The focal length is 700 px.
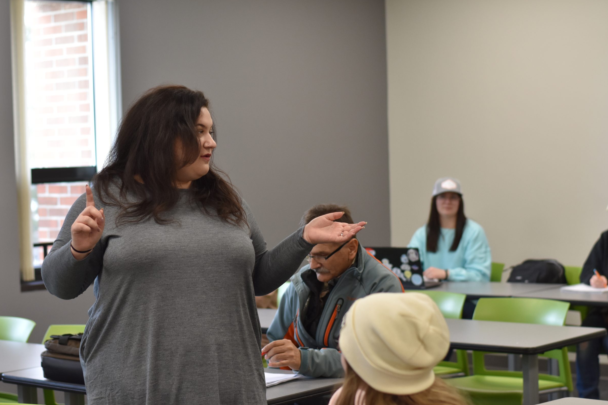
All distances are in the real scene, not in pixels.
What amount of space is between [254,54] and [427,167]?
203 cm

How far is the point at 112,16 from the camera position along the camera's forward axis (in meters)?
5.15

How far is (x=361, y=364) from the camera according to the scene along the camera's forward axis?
130 centimetres

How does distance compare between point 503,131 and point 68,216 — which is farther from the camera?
point 503,131

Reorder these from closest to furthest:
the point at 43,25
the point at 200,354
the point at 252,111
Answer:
the point at 200,354
the point at 43,25
the point at 252,111

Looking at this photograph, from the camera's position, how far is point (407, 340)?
1261mm

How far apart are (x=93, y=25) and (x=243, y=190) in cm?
174

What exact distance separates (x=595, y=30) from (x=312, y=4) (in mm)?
2410

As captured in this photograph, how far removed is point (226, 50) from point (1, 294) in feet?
8.32

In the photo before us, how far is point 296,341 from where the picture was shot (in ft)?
9.50

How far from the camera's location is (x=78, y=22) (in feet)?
16.6

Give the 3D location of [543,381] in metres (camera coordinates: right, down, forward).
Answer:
(1.24, 0.93, 3.62)

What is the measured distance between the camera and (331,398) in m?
1.49

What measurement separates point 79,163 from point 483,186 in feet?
11.6

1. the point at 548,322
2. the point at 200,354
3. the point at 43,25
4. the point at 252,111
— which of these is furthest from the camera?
the point at 252,111

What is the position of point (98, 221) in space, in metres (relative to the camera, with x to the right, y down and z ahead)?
(-0.49, 0.04, 1.68)

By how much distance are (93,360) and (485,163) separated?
5.18m

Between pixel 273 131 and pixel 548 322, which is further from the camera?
pixel 273 131

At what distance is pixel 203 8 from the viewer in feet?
18.3

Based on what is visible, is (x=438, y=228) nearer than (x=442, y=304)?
No

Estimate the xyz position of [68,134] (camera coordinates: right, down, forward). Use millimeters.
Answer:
(-1695, -490, 5053)

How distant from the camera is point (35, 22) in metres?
4.89

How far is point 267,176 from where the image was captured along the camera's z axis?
5982 millimetres
